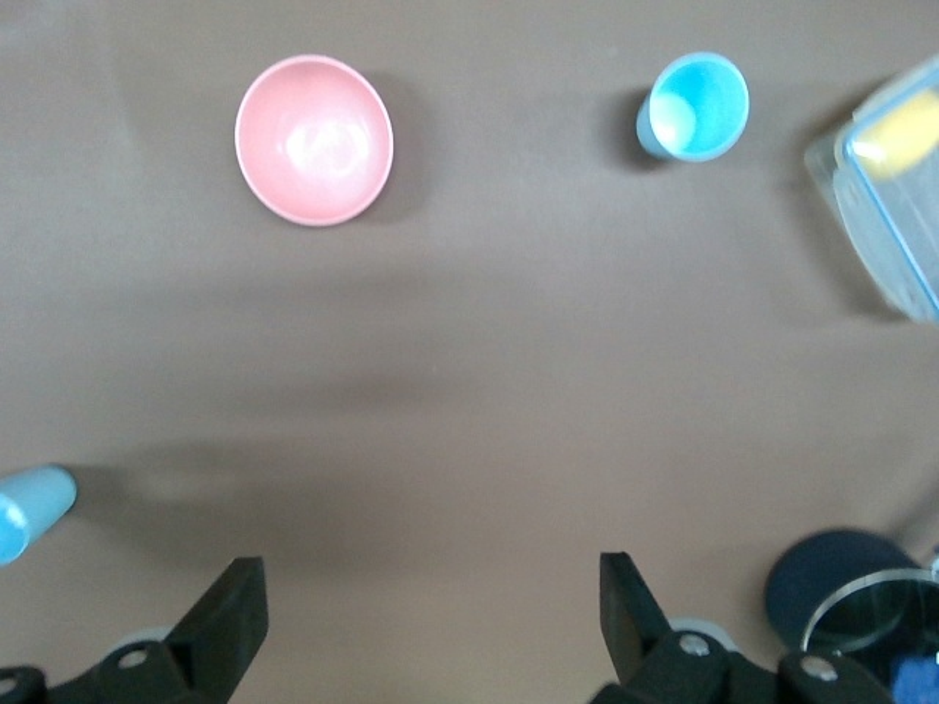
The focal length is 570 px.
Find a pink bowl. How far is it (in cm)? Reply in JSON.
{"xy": [314, 143], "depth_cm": 51.4}
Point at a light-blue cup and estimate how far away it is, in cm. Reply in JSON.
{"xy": [696, 109], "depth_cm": 50.5}
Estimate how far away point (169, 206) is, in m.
0.541
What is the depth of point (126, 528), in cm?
61.9
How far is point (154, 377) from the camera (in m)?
0.579
